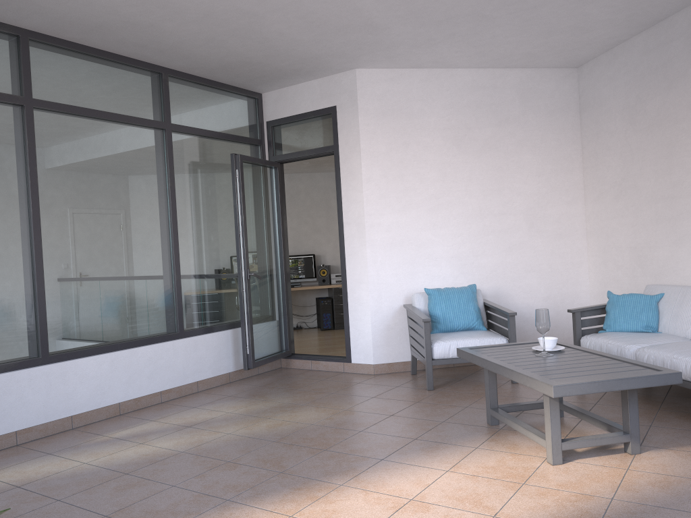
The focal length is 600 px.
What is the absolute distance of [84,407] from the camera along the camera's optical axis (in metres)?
4.47

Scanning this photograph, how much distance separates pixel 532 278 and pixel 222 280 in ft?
10.0

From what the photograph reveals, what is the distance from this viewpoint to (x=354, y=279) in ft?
18.9

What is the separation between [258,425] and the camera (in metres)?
4.18

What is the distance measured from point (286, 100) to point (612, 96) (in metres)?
3.13

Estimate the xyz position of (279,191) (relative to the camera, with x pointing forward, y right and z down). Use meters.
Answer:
(6.17, -0.69, -0.70)

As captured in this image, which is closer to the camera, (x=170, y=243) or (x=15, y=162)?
(x=15, y=162)

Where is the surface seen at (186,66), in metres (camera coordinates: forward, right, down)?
(5.29, -1.40, -1.70)

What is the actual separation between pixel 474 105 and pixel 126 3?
3314mm

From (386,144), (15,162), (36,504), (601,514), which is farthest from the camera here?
(386,144)

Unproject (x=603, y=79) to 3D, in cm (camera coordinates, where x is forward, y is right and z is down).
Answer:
(565, 244, -169)

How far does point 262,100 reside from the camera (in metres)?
6.31

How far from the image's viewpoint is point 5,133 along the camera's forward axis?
163 inches

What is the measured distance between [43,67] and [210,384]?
2.96 m

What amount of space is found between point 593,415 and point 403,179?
2.89 meters

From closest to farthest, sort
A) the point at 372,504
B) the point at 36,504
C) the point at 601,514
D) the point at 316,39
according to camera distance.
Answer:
the point at 601,514 < the point at 372,504 < the point at 36,504 < the point at 316,39

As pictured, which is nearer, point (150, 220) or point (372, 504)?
point (372, 504)

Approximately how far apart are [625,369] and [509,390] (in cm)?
170

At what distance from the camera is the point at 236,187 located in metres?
5.56

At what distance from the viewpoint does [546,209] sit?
19.7 ft

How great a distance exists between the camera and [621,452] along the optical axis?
3.25 meters

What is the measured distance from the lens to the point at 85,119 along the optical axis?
15.2 feet

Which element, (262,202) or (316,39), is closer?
(316,39)
